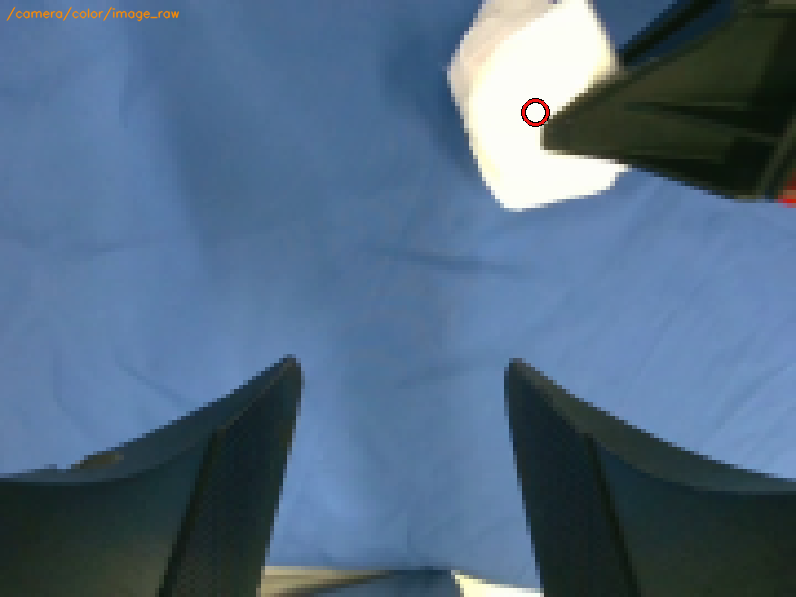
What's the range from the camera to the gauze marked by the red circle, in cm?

18.9 cm

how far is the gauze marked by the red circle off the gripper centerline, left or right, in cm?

right by 5.1 cm

